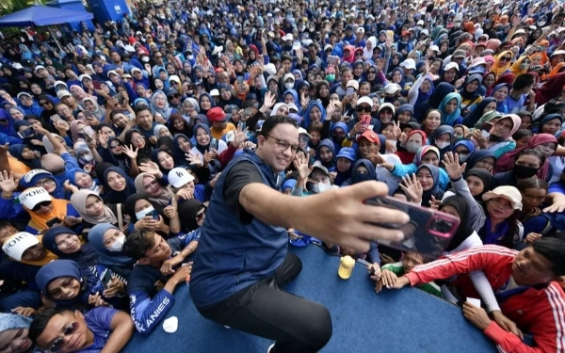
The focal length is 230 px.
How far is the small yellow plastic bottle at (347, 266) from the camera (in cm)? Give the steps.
Endpoints: (349, 255), (343, 279)
Physical span ≈ 24.8 cm
Span in pixels = √((349 - 343)² + (279 - 255)²) = 25 px
Depth = focal length × physical span / span in pixels = 230 × 24.8 / 25 = 228.2 cm
